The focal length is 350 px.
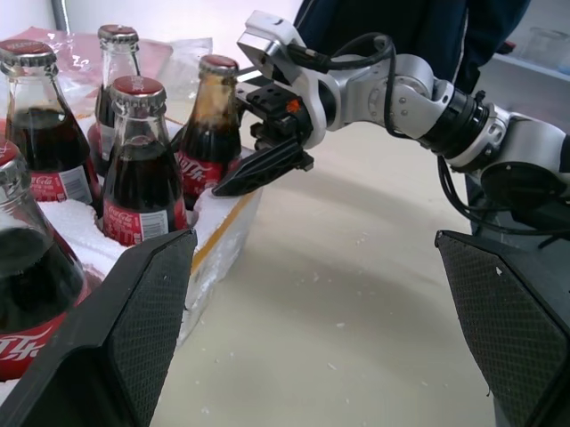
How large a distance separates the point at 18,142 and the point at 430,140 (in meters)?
0.31

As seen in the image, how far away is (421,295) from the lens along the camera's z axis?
0.35 meters

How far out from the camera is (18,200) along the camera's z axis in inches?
5.00

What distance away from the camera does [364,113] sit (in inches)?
12.37

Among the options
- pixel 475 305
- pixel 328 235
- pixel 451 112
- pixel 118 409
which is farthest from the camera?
pixel 328 235

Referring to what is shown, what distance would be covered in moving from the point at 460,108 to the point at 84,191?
11.92 inches

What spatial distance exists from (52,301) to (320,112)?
221 millimetres

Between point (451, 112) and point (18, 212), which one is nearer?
point (18, 212)

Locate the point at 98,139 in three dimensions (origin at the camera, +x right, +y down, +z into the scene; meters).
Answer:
(-0.154, -0.064, 0.290)

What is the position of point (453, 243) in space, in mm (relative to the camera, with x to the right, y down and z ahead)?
(45, 7, 93)

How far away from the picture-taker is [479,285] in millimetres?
79

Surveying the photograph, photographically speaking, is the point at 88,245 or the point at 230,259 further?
the point at 230,259

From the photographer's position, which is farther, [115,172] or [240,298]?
[240,298]

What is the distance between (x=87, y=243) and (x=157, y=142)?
0.242ft

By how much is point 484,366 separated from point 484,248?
0.03 metres

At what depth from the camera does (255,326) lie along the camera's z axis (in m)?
0.29

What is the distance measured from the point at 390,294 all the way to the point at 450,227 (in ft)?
0.57

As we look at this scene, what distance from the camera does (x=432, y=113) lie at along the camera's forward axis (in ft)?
0.97

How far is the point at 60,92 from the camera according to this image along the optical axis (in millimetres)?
219

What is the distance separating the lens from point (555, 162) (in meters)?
0.29

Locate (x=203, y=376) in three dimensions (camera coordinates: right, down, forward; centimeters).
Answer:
(-5.8, 11.6, 25.1)

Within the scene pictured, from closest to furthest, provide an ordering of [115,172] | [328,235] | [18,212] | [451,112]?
[18,212], [115,172], [451,112], [328,235]

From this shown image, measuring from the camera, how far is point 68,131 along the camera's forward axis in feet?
0.75
